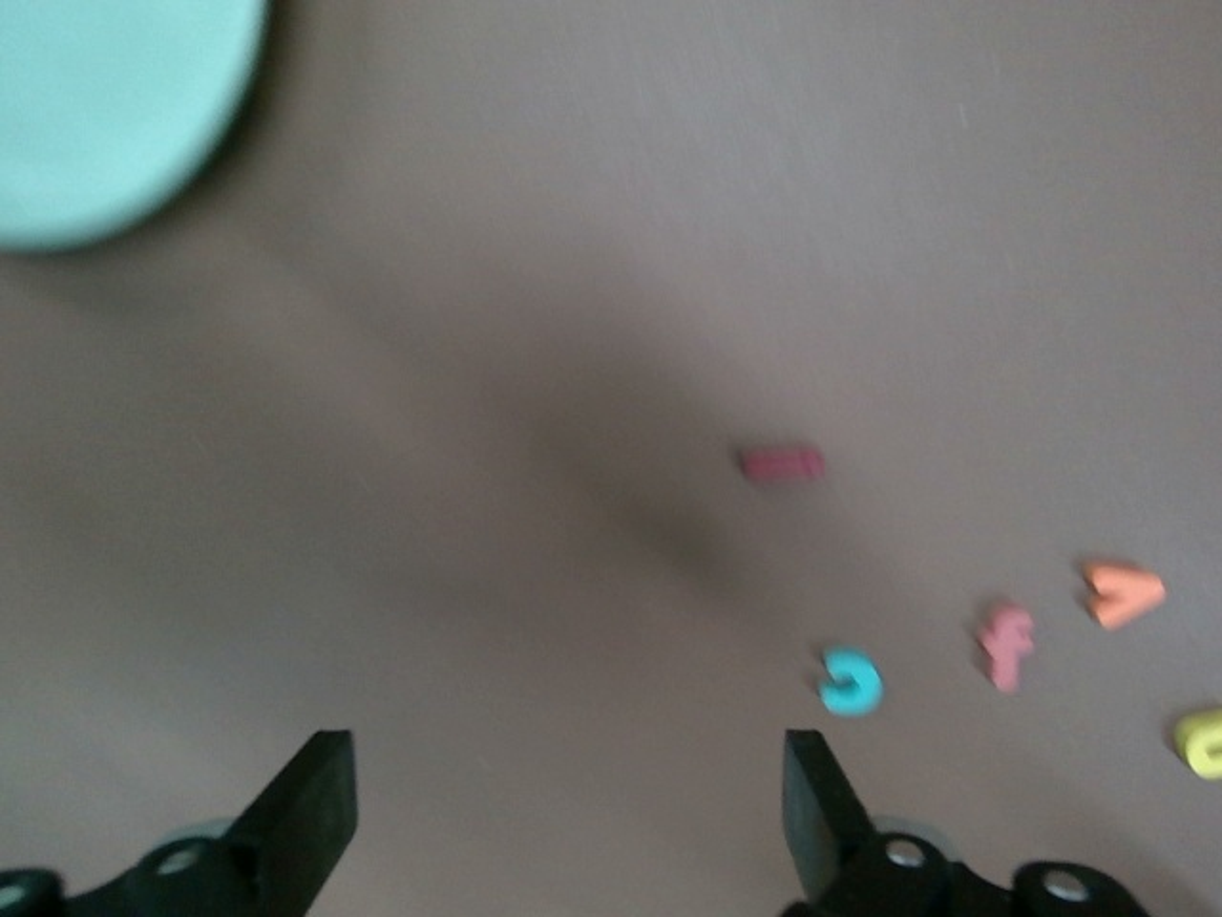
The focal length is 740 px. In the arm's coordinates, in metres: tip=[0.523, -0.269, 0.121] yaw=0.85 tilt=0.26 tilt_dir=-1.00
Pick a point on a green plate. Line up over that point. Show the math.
Green plate: at (96, 115)
Going straight down, the gripper lands at: (612, 519)
Offset right in the image ~ -0.169 m
Offset up in the image ~ 0.146 m
Image right, in the arm's axes = (cos(yaw), sin(yaw)) = (cos(0.85), sin(0.85)) = (0.660, 0.751)
Image up, in the arm's axes = (-sin(yaw), cos(yaw)) = (-0.751, 0.660)
Move = offset right * image right + offset up * image up = -0.169 * (0.660, 0.751) + 0.146 * (-0.751, 0.660) = (-0.221, -0.031) m
New position = tip + move = (0.523, -0.269) + (-0.221, -0.031) = (0.302, -0.300) m
Distance to move = sqrt((-0.221)**2 + (-0.031)**2) = 0.223 m
Already lined up (within 0.02 m)? 0.223 >= 0.02, so no
